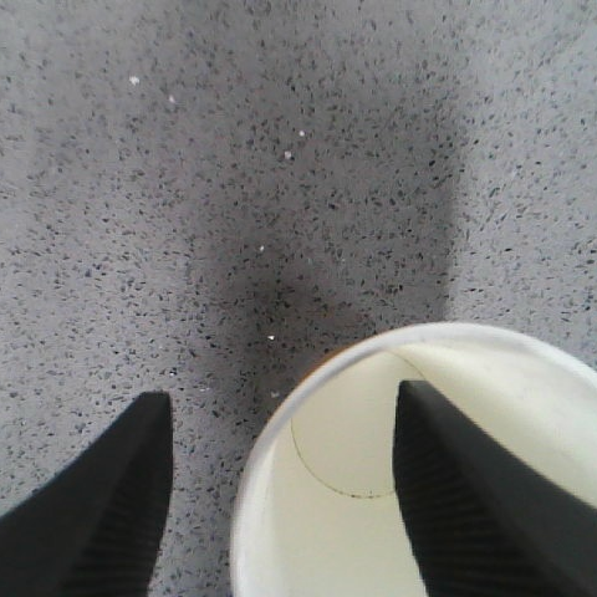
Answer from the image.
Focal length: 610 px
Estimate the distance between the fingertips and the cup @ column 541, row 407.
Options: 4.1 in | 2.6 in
2.6 in
